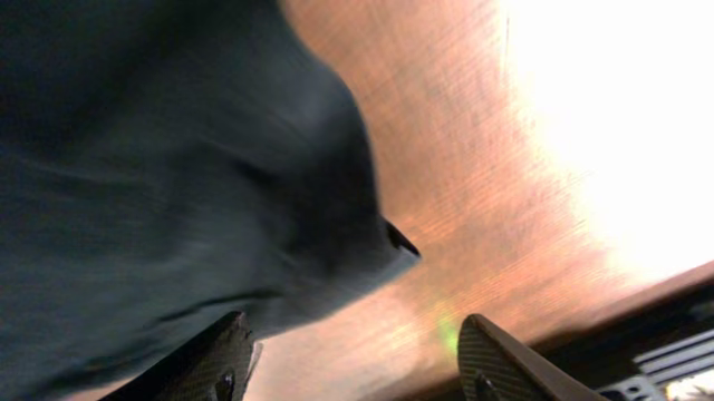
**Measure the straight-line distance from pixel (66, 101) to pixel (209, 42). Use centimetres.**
4.7 centimetres

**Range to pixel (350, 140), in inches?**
4.7 inches

